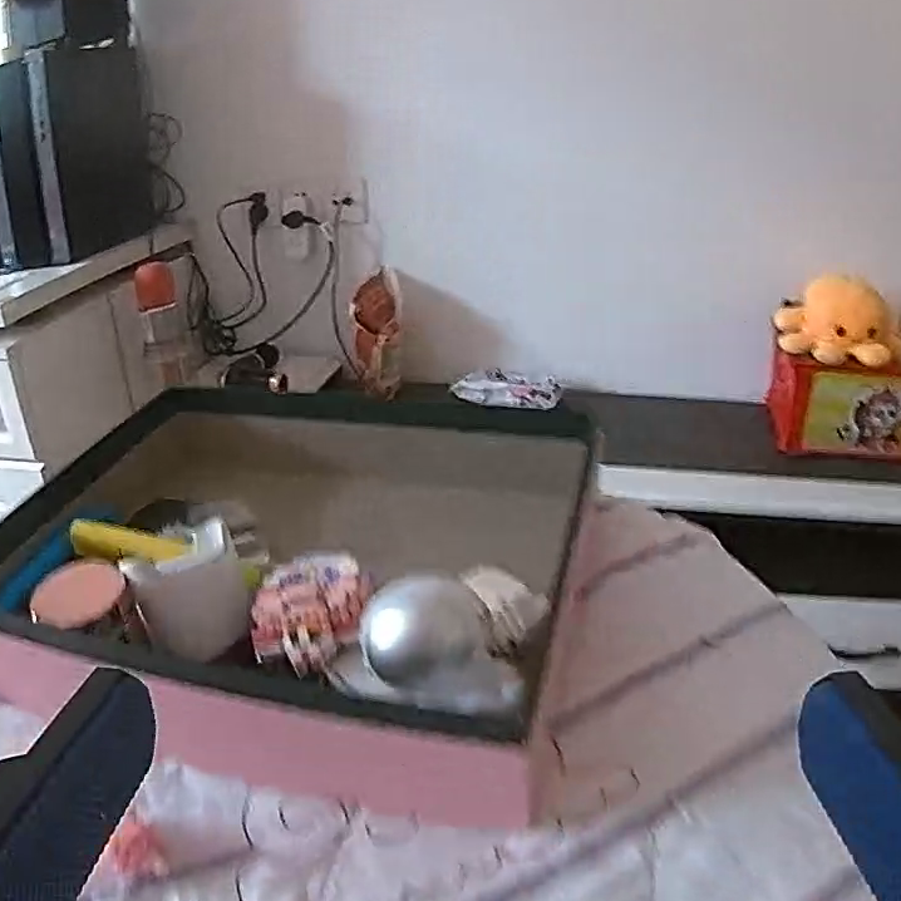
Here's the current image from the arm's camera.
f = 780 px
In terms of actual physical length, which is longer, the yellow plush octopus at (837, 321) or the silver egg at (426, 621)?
The yellow plush octopus

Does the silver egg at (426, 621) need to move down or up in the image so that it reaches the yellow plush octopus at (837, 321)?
Up

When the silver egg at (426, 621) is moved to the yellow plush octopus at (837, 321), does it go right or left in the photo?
Right

